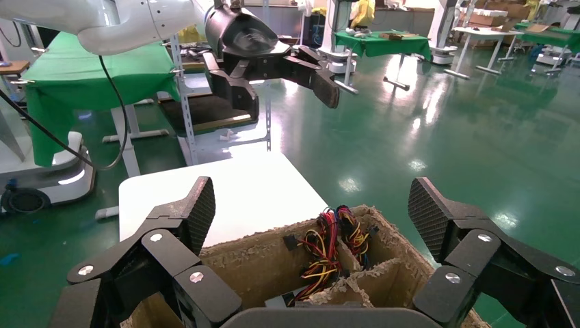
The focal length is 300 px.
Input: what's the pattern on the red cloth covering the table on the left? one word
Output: green
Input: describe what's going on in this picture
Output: a wrist camera looks down past its own black gripper jaws at an open cardboard box holding bundles of colorful wires, next to a white tabletop. another robot arm, white with a black gripper, reaches in from the upper left. behind it is a workshop-like room with a shiny green floor and tables draped in green cloth.
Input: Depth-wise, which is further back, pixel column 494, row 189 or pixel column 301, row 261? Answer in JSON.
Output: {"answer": "pixel column 494, row 189"}
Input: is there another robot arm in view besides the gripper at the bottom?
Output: yes, at the upper left
